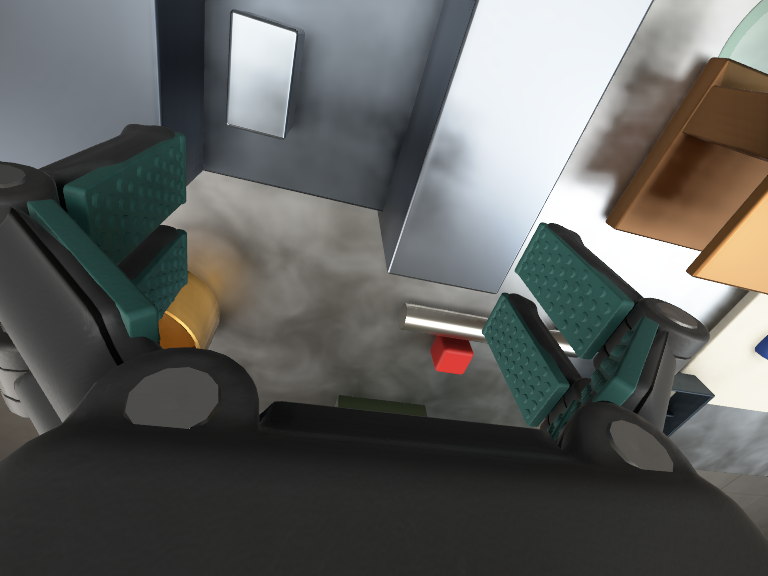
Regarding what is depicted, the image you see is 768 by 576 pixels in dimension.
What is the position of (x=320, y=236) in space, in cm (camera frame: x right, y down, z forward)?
(-5.0, -4.0, 29.3)

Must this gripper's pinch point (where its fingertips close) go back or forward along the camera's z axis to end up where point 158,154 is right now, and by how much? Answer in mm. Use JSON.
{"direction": "back", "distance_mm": 38}

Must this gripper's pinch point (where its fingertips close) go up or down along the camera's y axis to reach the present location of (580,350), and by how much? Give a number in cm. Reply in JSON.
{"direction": "down", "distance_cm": 2.9}

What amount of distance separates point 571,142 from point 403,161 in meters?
0.090

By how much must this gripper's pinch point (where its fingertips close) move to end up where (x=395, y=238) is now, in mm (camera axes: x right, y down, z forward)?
(14, -15, 77)

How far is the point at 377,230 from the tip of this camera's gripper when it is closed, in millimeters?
169

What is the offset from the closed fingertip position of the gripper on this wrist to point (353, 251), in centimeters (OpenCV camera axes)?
(-1.7, -1.7, 17.5)

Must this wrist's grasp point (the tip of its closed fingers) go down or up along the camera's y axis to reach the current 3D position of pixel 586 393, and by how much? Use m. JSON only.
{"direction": "down", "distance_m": 0.034}

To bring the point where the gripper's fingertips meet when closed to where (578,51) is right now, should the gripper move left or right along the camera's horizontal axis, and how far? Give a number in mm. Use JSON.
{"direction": "right", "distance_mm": 89}

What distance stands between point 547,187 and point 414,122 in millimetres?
82

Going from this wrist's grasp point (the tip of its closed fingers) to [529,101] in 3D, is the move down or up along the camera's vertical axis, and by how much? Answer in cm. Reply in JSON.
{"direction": "up", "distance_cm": 7.0}

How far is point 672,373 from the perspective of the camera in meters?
0.079

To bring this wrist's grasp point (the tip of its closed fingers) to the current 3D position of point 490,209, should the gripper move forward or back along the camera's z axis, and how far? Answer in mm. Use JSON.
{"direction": "forward", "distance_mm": 65}

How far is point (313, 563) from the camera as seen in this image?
0.089ft

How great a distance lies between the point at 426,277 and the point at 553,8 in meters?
0.131

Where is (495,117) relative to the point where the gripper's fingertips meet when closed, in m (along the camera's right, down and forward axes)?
(0.058, -0.064, 0.040)

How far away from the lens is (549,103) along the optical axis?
167 mm

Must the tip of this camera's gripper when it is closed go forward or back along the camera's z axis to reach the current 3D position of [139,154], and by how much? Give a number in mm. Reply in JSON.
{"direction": "back", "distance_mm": 44}

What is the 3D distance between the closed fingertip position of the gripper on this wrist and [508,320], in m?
0.059

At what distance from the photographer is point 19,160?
167 millimetres
